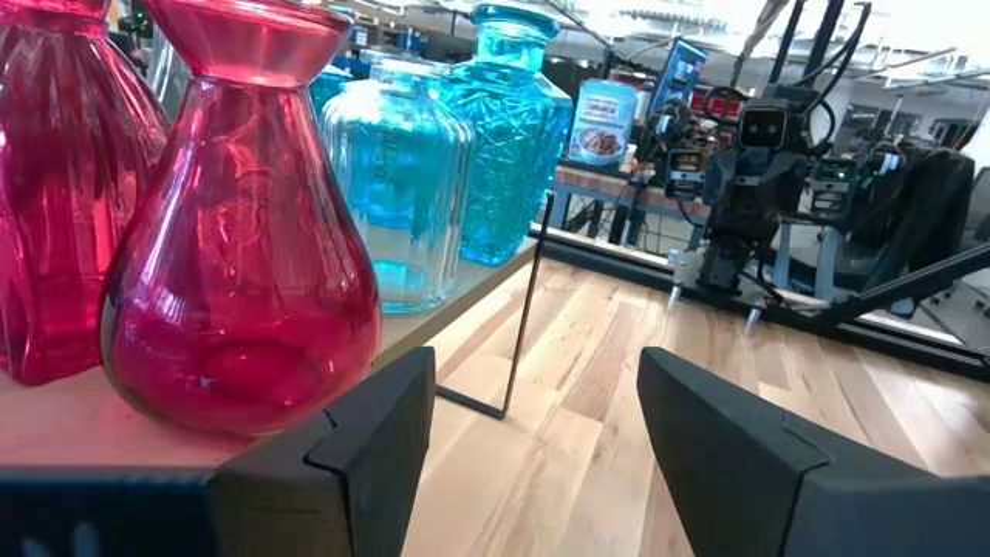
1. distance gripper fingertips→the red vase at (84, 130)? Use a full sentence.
Measured from the fingertips, the red vase at (84, 130) is 131 mm away.
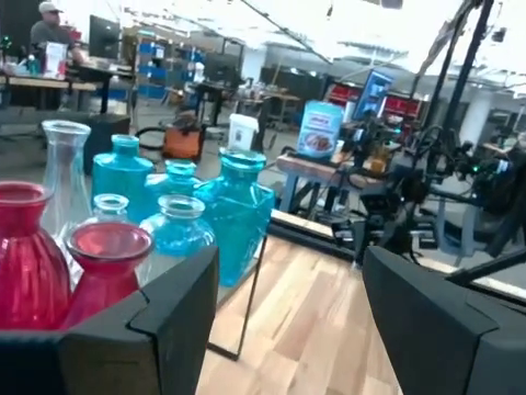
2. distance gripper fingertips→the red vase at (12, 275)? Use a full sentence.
Measured from the fingertips, the red vase at (12, 275) is 173 mm away.
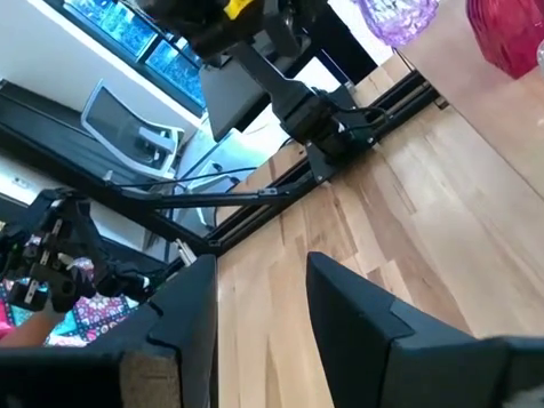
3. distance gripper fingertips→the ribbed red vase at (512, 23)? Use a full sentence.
Measured from the fingertips, the ribbed red vase at (512, 23) is 344 mm away.
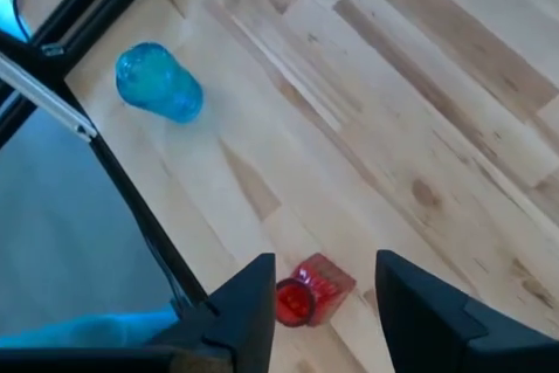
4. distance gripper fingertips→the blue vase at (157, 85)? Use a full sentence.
Measured from the fingertips, the blue vase at (157, 85) is 343 mm away.
